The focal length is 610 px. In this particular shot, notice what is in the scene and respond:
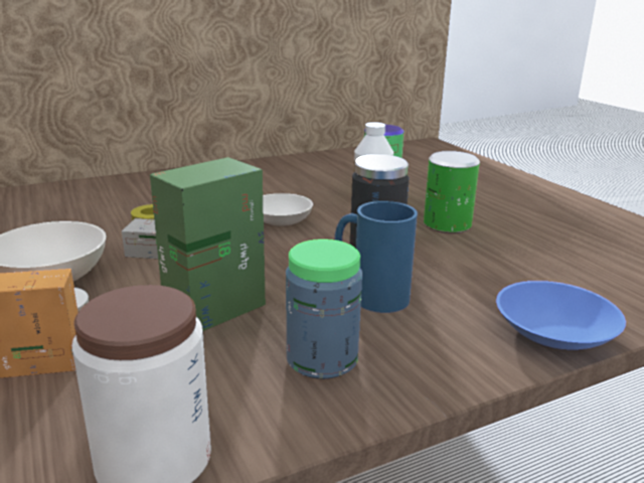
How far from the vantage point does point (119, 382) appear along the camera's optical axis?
1.304 ft

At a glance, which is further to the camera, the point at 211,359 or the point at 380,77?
the point at 380,77

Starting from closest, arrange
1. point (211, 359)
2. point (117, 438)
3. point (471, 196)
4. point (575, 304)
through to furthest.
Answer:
point (117, 438) → point (211, 359) → point (575, 304) → point (471, 196)

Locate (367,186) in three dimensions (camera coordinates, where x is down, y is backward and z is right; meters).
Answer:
(-0.069, -0.763, 0.057)

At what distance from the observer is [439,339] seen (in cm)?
65.1

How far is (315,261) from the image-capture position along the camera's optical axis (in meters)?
0.55

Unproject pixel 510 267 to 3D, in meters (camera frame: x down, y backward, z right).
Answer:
(0.034, -0.817, 0.254)

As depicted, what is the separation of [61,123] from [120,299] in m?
0.76

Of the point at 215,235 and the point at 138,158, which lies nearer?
the point at 215,235

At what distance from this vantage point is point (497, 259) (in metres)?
0.84

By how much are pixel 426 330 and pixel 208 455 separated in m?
0.29

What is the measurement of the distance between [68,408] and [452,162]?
1.955 feet

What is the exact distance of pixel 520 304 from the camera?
2.297 feet

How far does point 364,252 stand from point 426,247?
0.711 feet

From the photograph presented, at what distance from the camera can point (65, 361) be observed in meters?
0.58

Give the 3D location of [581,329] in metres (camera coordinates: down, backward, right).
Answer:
(0.097, -0.667, 0.284)

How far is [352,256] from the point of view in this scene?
0.56 metres

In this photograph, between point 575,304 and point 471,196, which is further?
point 471,196

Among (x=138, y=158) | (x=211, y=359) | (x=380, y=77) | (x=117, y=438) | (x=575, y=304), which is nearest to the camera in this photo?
(x=117, y=438)

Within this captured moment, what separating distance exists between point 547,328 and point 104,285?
20.69 inches

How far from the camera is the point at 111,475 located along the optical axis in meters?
0.43

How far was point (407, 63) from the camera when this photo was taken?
1.36 metres

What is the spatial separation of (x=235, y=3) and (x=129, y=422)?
0.93m
